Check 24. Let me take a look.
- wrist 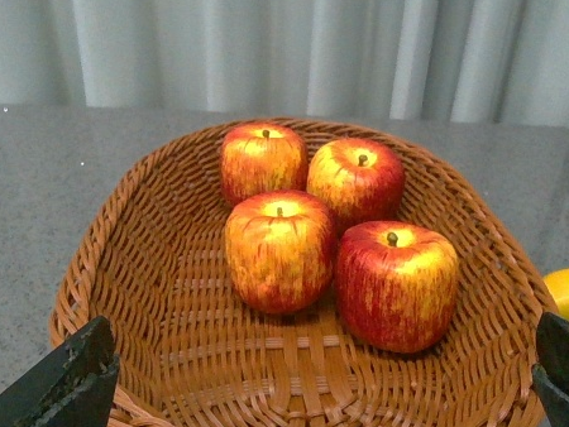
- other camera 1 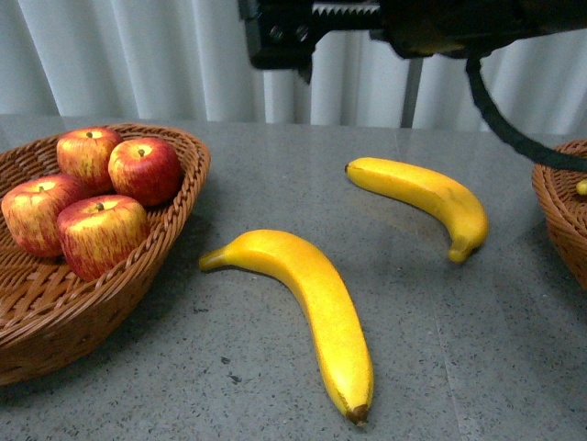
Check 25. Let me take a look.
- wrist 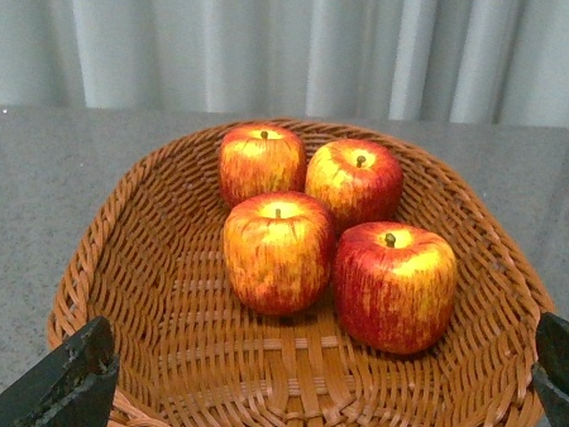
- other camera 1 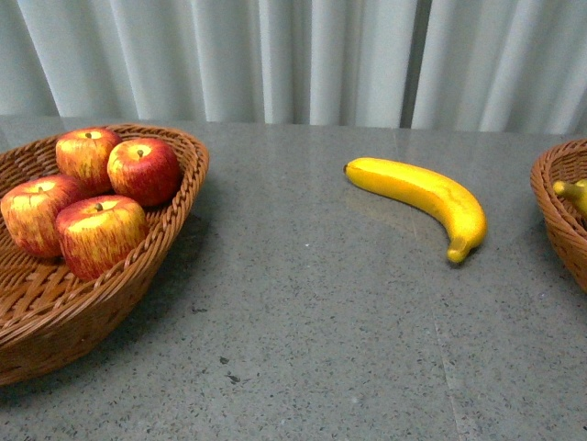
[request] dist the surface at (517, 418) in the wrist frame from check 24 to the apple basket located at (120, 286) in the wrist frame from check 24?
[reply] 19.7 centimetres
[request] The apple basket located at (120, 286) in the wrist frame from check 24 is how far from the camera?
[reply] 27.1 centimetres
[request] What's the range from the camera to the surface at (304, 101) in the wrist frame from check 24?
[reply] 67.2 centimetres
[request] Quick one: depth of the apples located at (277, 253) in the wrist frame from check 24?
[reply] 27.2 centimetres
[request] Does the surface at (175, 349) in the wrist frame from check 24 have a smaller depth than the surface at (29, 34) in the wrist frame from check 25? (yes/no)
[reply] Yes
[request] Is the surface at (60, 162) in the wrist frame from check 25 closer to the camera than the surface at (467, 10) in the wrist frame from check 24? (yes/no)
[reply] Yes
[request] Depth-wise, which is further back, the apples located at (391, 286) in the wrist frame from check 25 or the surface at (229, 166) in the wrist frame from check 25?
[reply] The surface at (229, 166) in the wrist frame from check 25
